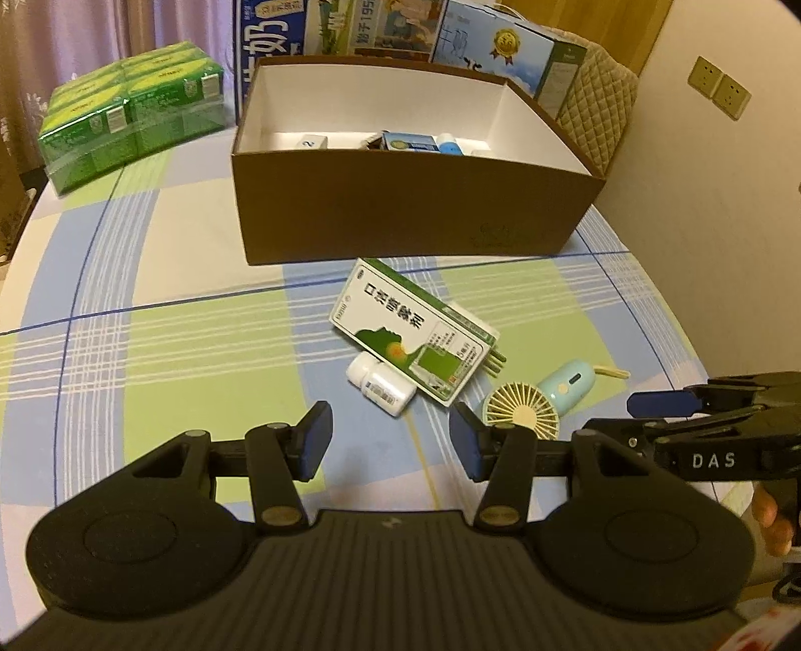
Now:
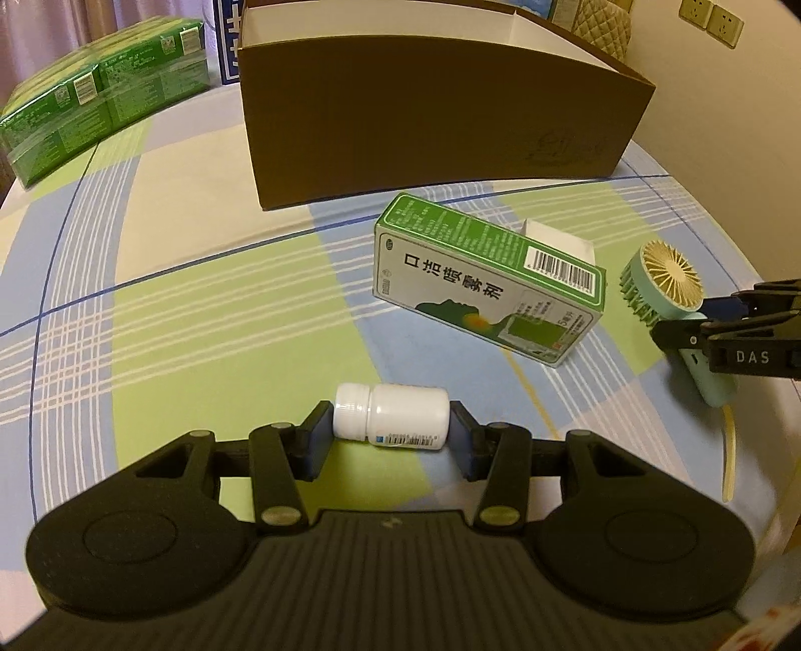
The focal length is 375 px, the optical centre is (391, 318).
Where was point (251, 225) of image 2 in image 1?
[237, 277]
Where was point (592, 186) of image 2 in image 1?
[534, 263]
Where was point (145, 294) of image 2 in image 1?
[156, 318]
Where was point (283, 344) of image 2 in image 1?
[248, 373]
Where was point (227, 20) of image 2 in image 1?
[243, 71]
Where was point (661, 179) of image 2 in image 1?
[616, 255]
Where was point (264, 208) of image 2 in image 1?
[249, 263]
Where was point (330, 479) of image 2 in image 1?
hidden
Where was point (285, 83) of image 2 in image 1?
[268, 181]
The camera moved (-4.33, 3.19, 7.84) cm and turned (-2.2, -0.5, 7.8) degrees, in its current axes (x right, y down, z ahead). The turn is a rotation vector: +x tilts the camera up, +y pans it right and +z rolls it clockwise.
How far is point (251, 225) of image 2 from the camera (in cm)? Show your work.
Match in image 1: (237, 277)
Lens distortion: too large to triangulate
Estimated depth: about 23.7 cm
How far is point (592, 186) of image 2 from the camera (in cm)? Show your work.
Match in image 1: (534, 263)
Lens distortion: too large to triangulate
Estimated depth: about 31.0 cm
